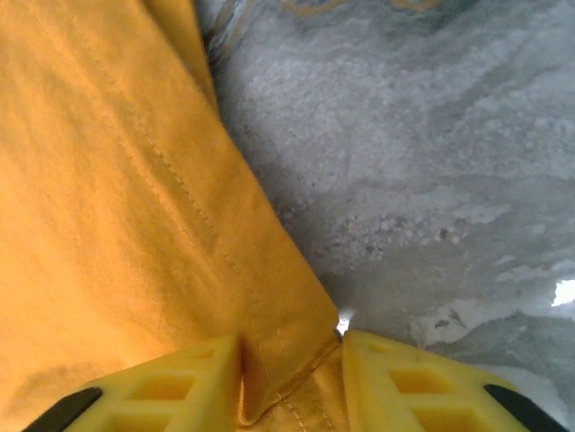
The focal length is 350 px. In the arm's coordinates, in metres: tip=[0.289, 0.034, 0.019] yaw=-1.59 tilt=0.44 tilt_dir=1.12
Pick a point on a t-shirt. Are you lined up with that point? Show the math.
T-shirt: pixel (117, 179)
Where the gripper would land: (292, 349)
Offset right in the image ≈ -0.052 m
Offset up in the image ≈ 0.044 m
Image right, in the arm's axes = (cos(yaw), sin(yaw)) = (cos(-1.59), sin(-1.59)) = (-0.019, -1.000)
Image up, in the arm's axes = (-sin(yaw), cos(yaw)) = (1.000, -0.019)
Move = offset right × image right + offset up × image up = -0.052 × (-0.019, -1.000) + 0.044 × (1.000, -0.019) = (0.045, 0.051) m
New position = tip + move = (0.289, 0.034) + (0.045, 0.051) = (0.334, 0.085) m
Distance to move = √(0.045² + 0.051²) = 0.068 m
Lined up (within 0.02 m)? 0.068 ≥ 0.02, so no
